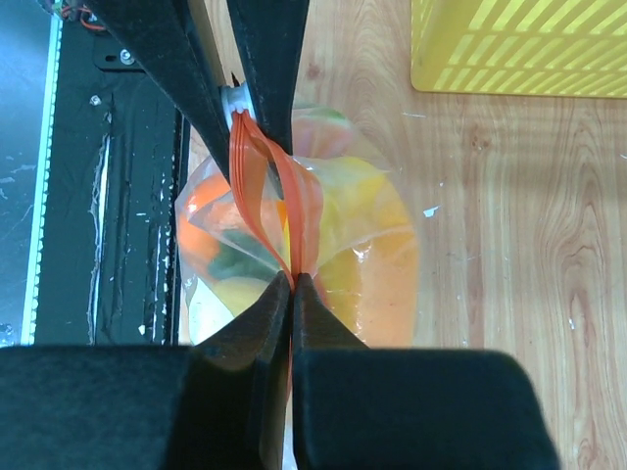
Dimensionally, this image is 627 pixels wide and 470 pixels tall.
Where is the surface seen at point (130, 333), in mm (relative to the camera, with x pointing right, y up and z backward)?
(-161, -90, -339)

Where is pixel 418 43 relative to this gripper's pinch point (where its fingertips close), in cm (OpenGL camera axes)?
(9.2, 17.0, -15.2)

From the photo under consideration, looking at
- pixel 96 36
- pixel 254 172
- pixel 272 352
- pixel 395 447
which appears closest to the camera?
pixel 395 447

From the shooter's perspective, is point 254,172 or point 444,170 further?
point 444,170

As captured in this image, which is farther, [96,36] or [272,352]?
[96,36]

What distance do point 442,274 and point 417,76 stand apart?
0.175 metres

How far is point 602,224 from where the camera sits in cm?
34.6

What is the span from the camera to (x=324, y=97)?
1.186 ft

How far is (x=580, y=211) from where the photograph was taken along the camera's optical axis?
347 millimetres

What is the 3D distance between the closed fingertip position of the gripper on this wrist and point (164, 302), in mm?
234

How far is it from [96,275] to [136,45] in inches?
12.35

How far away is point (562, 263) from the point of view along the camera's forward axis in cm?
34.2

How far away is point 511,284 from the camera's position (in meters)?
0.341

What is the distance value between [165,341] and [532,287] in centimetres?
33.3

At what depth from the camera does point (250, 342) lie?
3.17 inches

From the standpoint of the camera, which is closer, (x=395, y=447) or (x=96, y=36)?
(x=395, y=447)

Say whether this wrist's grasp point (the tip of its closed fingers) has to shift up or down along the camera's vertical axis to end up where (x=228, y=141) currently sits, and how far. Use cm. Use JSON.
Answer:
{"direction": "up", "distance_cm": 4.7}

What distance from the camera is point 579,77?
30.6cm

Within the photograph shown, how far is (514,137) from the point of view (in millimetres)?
355

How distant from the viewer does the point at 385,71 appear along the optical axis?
14.32 inches

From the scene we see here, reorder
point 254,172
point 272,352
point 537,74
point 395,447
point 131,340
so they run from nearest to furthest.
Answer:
point 395,447
point 272,352
point 254,172
point 537,74
point 131,340

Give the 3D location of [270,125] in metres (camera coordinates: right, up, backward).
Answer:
(-0.012, 0.031, -0.110)

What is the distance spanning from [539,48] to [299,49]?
24.8 centimetres

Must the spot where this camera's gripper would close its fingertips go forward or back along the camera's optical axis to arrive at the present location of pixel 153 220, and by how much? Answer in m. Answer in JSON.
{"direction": "forward", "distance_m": 0.201}

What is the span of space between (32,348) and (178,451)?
0.016 m

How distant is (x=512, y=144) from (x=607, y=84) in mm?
82

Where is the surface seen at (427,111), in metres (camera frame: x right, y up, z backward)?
(0.111, 0.115, -0.359)
